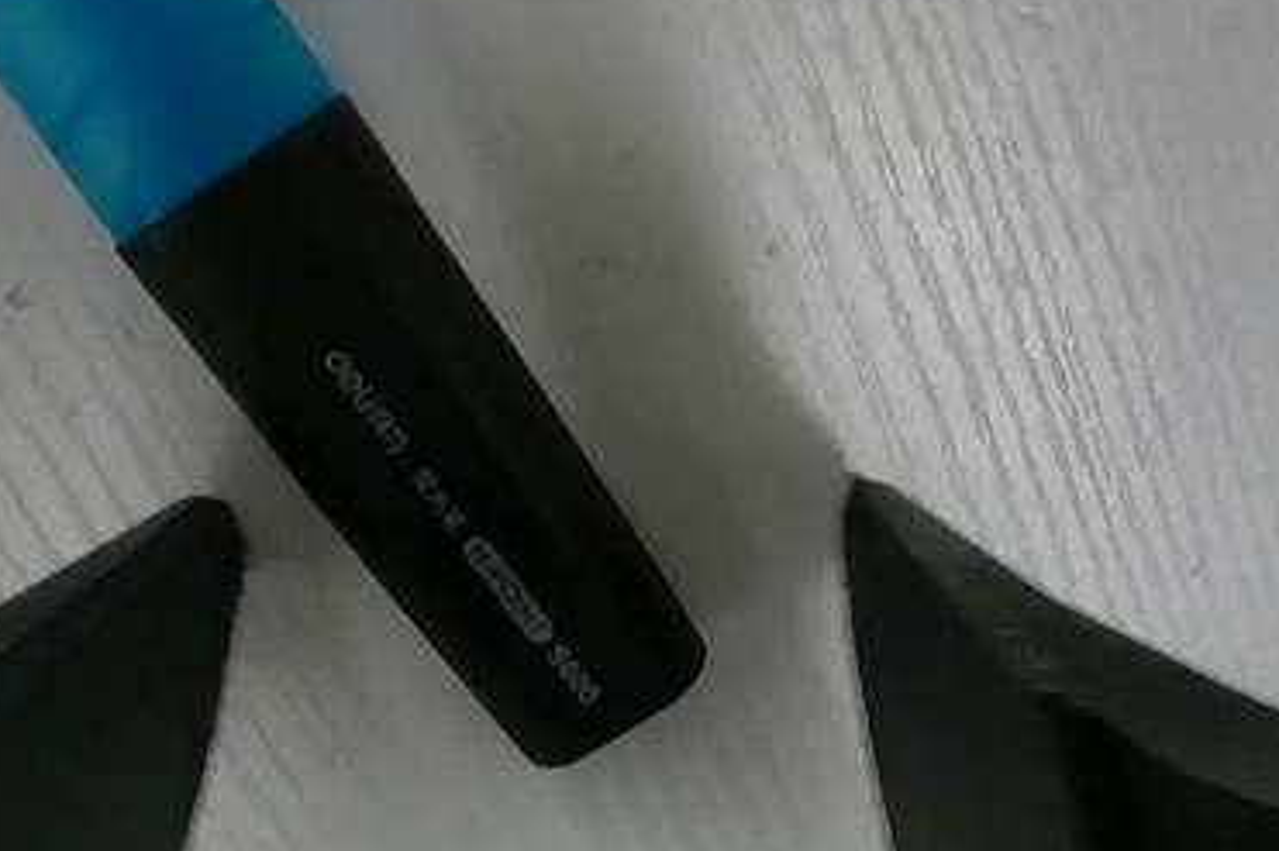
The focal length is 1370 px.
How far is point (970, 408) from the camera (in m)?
0.151
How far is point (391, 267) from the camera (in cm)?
13.1
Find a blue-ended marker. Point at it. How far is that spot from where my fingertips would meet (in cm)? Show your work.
Where the fingertips would meet: pixel (537, 520), depth ≈ 14.9 cm
Blue-ended marker: pixel (239, 180), depth ≈ 12.7 cm
Forward = object depth - fingertip depth = 12.7 - 14.9 = -2.2 cm
Right of the fingertips ≈ -2.7 cm
Down from the fingertips ≈ -3.4 cm
Straight-line distance = √(forward² + right² + down²) = √((-2.2)² + (-2.7)² + (-3.4)²) = 4.9 cm
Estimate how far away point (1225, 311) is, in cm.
15.0
